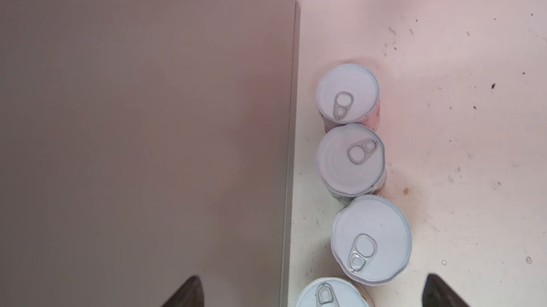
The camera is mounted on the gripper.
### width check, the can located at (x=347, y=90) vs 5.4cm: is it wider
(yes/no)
Yes

